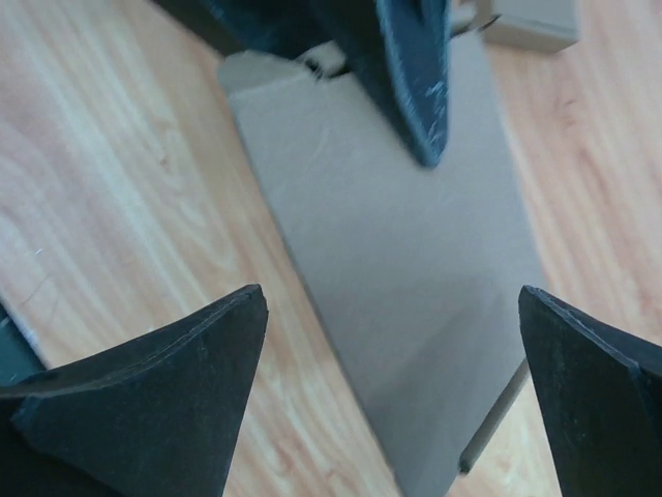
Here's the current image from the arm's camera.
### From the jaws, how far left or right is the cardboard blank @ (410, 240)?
right: 1.1 cm

